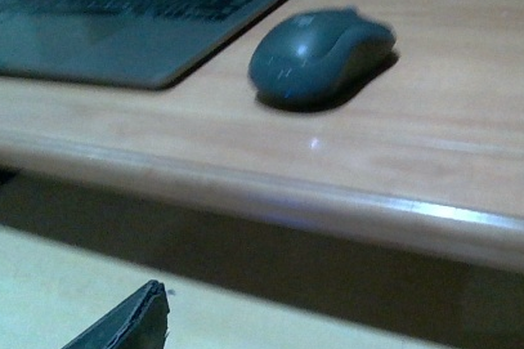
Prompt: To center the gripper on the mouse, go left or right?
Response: For the mouse, it's left.

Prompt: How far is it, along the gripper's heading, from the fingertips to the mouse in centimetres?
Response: 20.3 centimeters.

